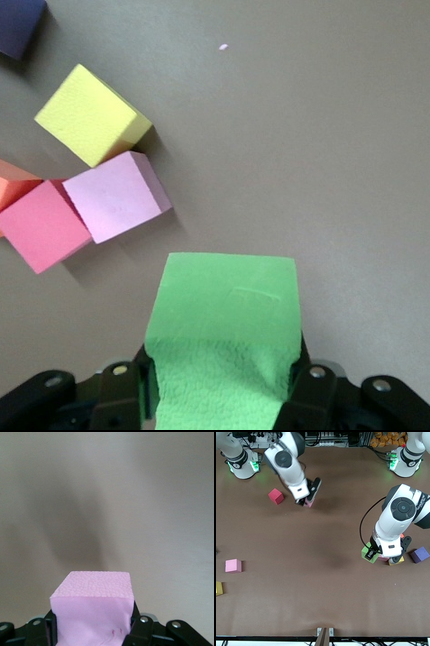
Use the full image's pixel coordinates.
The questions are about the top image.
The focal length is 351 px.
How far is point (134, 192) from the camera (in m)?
0.298
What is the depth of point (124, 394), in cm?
9.9
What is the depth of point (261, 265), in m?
0.151
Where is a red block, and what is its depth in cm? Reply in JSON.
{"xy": [43, 225], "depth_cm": 29.6}
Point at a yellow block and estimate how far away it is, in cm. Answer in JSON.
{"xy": [92, 115], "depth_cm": 28.4}
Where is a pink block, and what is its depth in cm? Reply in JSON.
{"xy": [118, 196], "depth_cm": 29.7}
